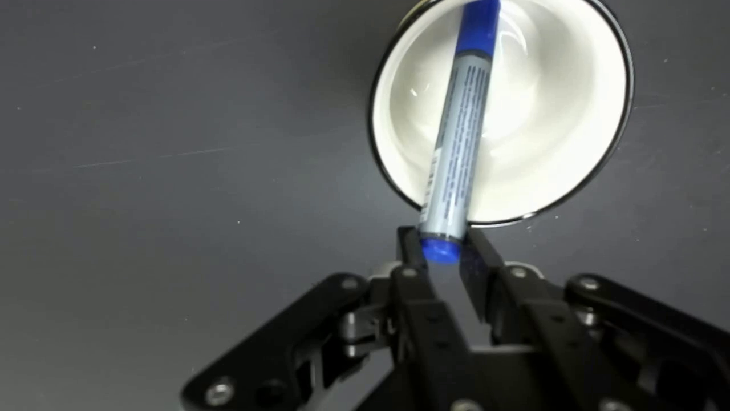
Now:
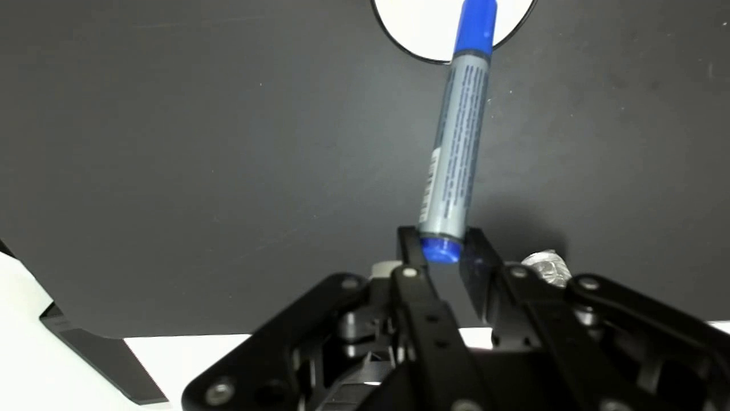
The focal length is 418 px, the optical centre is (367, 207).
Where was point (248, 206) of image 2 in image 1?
hidden
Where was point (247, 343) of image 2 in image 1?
on the gripper
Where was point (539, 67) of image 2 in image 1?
[594, 189]
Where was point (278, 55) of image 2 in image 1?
[260, 190]
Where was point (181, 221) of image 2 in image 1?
[153, 374]
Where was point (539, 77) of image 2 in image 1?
[595, 201]
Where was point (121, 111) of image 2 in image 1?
[72, 259]
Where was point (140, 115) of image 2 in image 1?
[95, 262]
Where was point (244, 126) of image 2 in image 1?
[223, 270]
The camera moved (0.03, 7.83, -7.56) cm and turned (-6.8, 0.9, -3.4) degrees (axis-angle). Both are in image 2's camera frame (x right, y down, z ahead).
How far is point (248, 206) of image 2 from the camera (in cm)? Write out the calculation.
In image 1: hidden, so can't triangulate
Depth ~ 44.5 cm
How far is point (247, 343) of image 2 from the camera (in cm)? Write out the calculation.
In image 1: it moves with the camera, so can't triangulate
Depth ~ 9.4 cm
